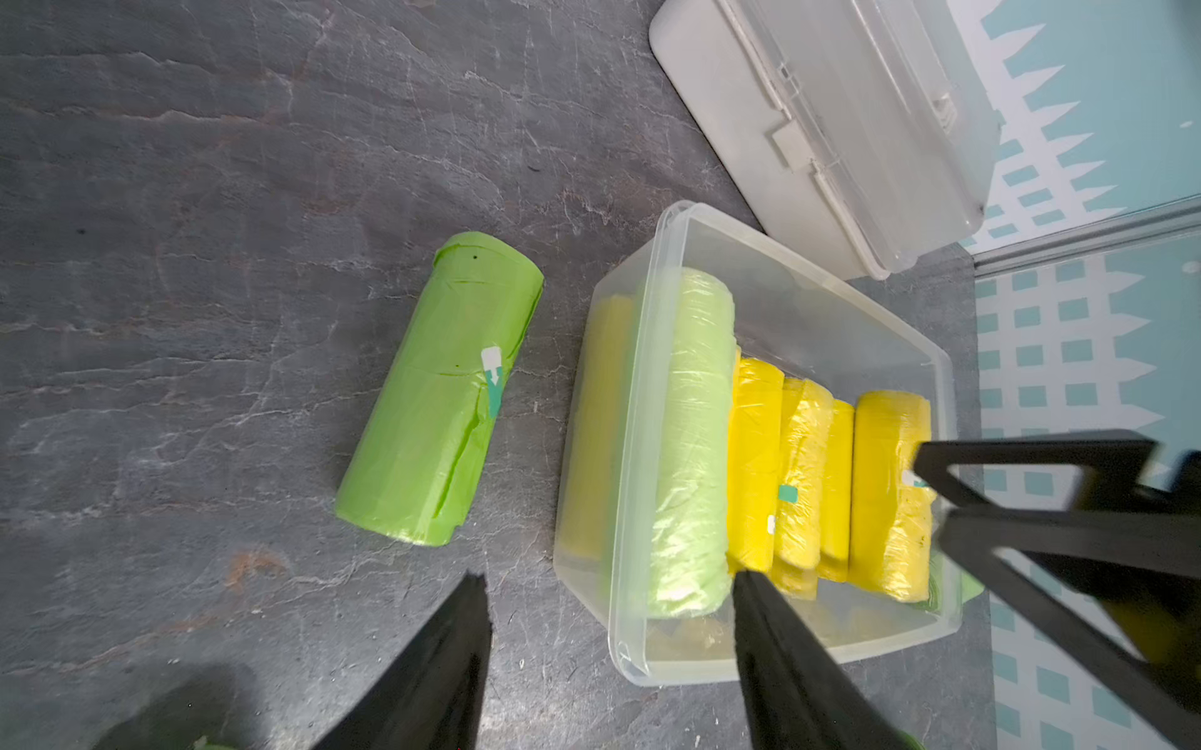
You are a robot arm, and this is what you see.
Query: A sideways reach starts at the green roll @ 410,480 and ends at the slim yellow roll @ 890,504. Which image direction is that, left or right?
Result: right
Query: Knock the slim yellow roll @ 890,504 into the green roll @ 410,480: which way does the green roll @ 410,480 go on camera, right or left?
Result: left
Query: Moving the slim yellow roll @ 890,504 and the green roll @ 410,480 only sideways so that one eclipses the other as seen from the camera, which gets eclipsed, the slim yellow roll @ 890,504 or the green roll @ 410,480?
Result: the slim yellow roll
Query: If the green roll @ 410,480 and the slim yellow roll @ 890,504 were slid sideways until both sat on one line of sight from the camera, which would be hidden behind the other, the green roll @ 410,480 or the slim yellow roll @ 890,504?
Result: the slim yellow roll
